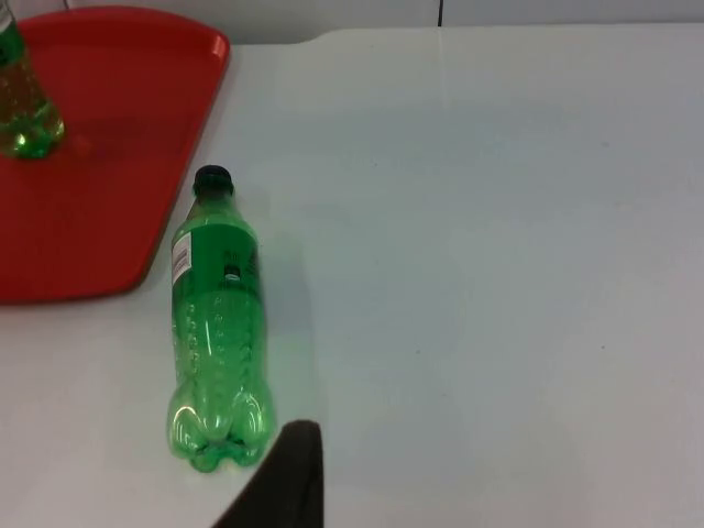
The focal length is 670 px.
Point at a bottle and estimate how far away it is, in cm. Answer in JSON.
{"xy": [221, 413], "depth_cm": 38.1}
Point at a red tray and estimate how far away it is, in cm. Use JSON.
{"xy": [130, 76], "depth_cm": 66.7}
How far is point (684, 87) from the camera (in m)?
0.639
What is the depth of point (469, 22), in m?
0.717
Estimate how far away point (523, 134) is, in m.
0.601
